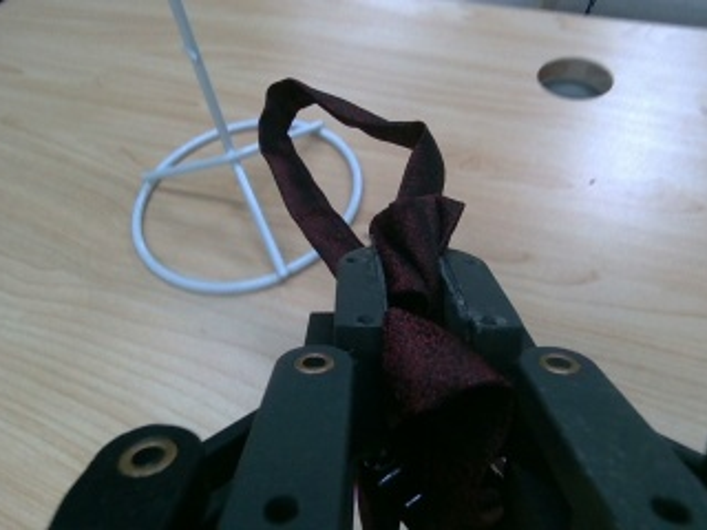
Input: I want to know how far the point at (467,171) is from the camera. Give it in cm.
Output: The camera is 27.9 centimeters from the point at (467,171).
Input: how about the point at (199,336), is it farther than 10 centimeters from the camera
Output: yep
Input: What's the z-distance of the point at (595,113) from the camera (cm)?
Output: 29.7 centimeters or so.
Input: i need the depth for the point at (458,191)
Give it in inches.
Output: About 10.7 inches from the camera.
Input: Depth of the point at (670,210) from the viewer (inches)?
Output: Roughly 9.7 inches from the viewpoint.
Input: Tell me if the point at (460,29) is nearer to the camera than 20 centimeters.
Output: nope
